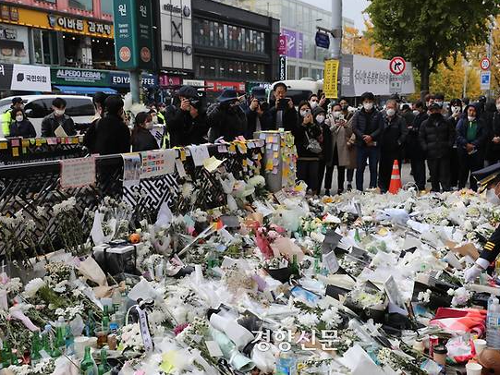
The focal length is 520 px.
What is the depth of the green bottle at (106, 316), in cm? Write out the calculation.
Opposite edges: (106, 305), (105, 331)
Real size ≈ 18.6 cm
Size in pixels = √((106 − 105)² + (331 − 305)²) = 26 px
Depth = focal length × real size / size in pixels = 520 × 18.6 / 26 = 372.0 cm
